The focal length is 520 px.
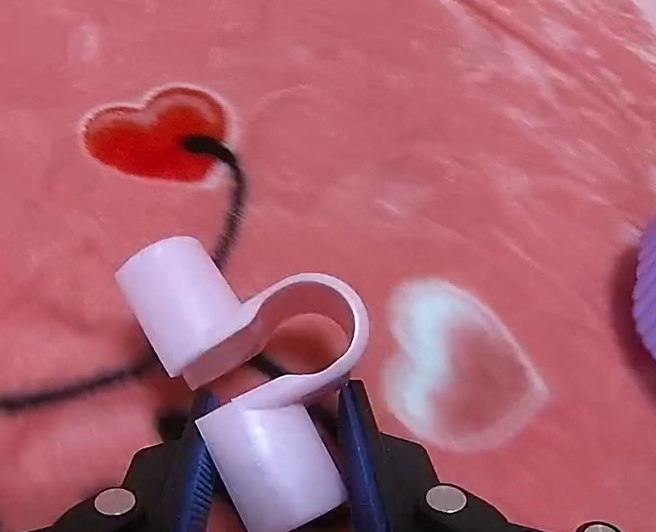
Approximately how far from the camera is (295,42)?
0.201 meters

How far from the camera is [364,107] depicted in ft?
0.615

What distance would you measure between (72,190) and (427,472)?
0.412ft

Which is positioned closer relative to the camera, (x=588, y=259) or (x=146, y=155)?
(x=146, y=155)

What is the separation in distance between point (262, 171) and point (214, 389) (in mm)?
71

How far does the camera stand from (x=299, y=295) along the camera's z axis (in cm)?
12.0

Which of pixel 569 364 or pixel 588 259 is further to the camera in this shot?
pixel 588 259

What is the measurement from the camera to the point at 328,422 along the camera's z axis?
125mm

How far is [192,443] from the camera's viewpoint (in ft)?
0.310

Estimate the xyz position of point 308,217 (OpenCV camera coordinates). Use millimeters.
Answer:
(-6, -15, 155)

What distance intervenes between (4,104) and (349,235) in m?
0.131

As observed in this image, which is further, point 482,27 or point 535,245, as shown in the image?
point 482,27

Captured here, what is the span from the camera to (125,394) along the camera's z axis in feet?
0.387

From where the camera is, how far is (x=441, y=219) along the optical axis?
0.549 feet

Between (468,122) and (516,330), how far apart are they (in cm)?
9.0

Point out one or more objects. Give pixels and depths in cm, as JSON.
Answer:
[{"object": "pale pink clip", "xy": [271, 470], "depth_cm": 9.8}]

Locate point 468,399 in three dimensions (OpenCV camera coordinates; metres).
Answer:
(0.039, 0.037, 0.138)

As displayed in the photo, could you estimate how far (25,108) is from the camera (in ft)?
0.508
